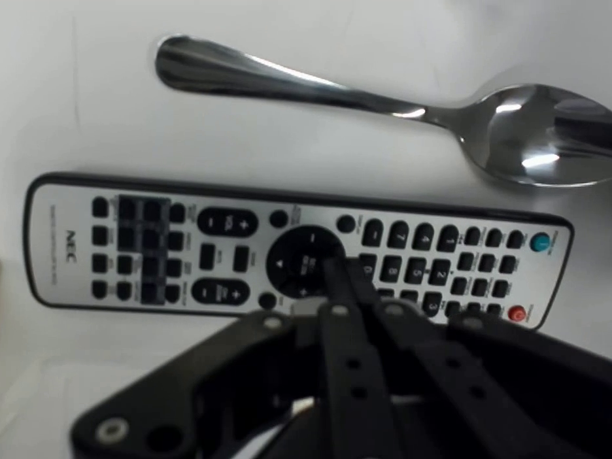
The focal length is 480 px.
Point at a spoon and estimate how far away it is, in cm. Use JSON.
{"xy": [538, 135], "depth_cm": 18.0}
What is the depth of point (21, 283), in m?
0.192
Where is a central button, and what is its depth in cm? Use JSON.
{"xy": [306, 244], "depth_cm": 17.9}
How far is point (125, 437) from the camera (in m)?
0.084
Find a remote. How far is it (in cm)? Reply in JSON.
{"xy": [143, 246], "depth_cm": 17.3}
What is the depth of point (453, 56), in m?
0.180
